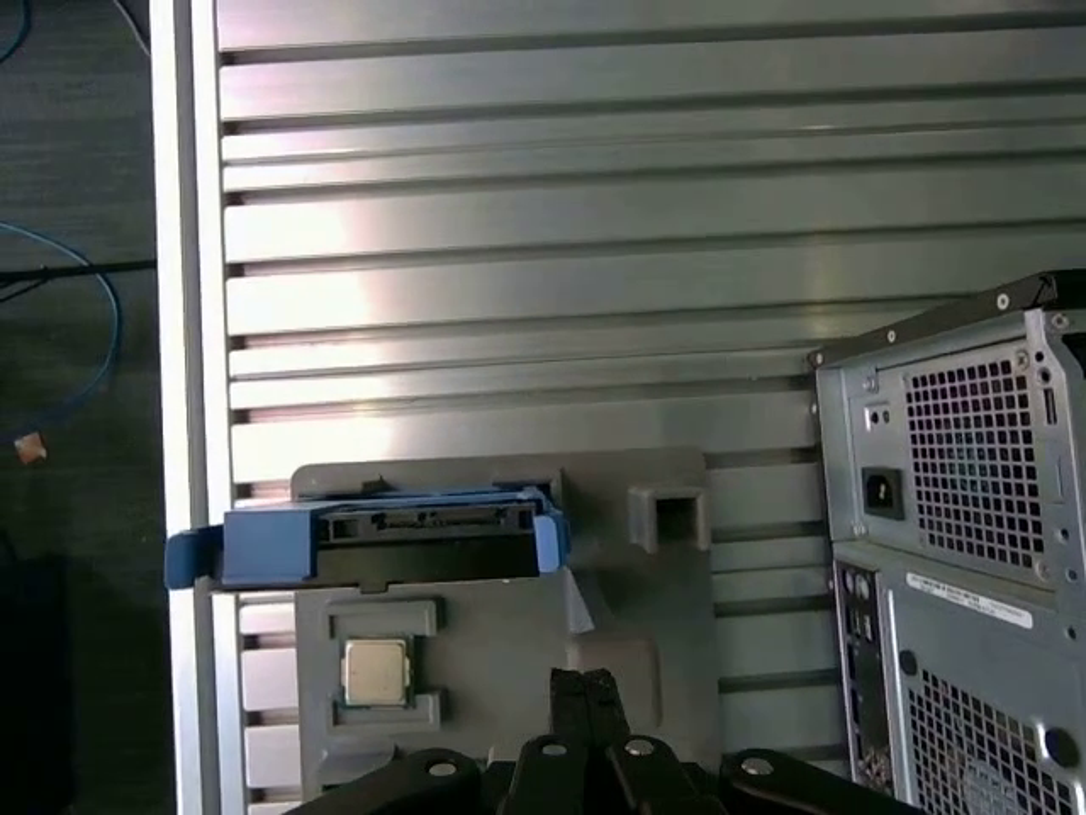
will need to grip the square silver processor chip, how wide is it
0.032 meters
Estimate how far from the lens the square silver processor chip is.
Around 0.330 meters.
